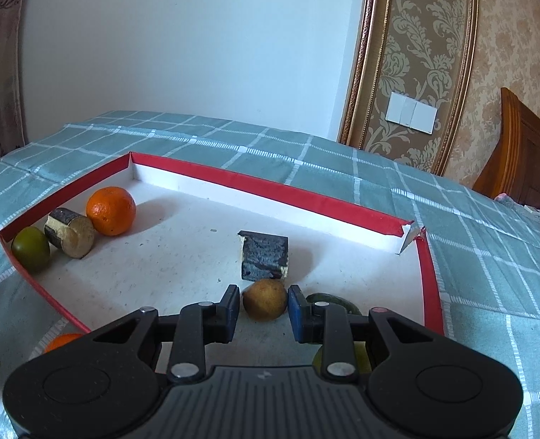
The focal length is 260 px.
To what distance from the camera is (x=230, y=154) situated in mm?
388

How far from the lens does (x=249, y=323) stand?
156mm

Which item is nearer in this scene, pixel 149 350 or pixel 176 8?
pixel 149 350

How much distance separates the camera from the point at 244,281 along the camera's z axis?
184 mm

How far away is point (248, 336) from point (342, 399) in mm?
112

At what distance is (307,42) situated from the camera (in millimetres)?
651

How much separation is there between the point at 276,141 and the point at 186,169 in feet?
0.799

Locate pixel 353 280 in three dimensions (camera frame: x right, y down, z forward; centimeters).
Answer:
(6.6, 4.7, 19.9)

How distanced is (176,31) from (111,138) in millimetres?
477

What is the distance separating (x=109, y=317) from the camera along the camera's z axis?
138 mm

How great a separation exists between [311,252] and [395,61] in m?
0.681

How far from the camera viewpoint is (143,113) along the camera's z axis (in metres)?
0.579

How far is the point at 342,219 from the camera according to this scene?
23.7cm

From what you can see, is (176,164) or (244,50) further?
(244,50)

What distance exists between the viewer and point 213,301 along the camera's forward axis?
166 millimetres

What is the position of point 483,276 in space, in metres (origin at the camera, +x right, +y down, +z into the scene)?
(0.246, 0.063, 0.227)

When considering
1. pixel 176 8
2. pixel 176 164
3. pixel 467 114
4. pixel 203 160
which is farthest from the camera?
pixel 467 114

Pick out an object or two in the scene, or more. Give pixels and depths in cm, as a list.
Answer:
- brown fruit (265, 299): 13.4 cm
- dark block (264, 254): 16.5 cm
- red box (287, 194): 24.4 cm
